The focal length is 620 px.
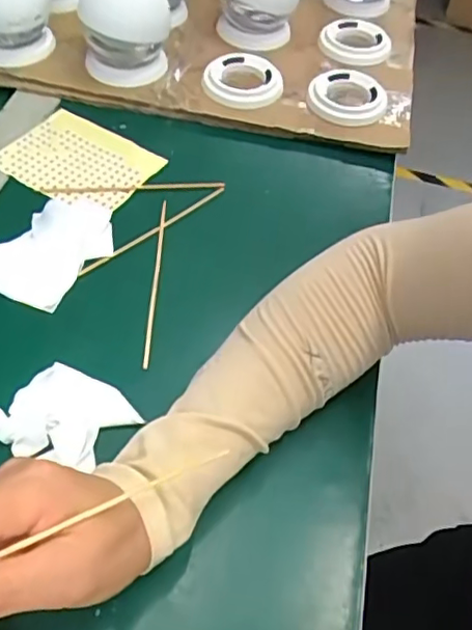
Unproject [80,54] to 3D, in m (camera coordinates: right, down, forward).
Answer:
(-0.145, -0.243, 0.570)

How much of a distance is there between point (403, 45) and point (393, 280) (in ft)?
1.313

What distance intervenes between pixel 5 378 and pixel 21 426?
1.62 inches

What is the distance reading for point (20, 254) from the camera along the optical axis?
43.1cm

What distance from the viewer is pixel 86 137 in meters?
0.518

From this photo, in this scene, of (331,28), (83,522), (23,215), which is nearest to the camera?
(83,522)

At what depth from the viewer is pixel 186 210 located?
481mm

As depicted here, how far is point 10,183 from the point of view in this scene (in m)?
0.480

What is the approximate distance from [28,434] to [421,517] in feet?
3.340

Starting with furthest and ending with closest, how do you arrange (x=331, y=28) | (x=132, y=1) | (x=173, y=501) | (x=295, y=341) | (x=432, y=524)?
(x=432, y=524)
(x=331, y=28)
(x=132, y=1)
(x=295, y=341)
(x=173, y=501)

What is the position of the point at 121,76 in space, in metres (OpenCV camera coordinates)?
(-0.102, -0.214, 0.548)

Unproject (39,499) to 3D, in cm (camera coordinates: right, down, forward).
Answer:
(-7.4, 6.9, 23.7)

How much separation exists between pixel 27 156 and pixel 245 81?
215mm

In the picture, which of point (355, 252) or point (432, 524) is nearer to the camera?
point (355, 252)

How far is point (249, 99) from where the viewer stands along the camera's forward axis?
54.4 cm

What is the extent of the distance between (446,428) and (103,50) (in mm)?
926

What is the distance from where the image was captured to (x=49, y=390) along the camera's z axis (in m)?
0.357

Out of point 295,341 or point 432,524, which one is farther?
point 432,524

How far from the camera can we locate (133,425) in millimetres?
366

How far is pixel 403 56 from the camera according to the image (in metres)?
0.633

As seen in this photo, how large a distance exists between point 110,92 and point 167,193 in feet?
0.452

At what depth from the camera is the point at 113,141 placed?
52.0 centimetres
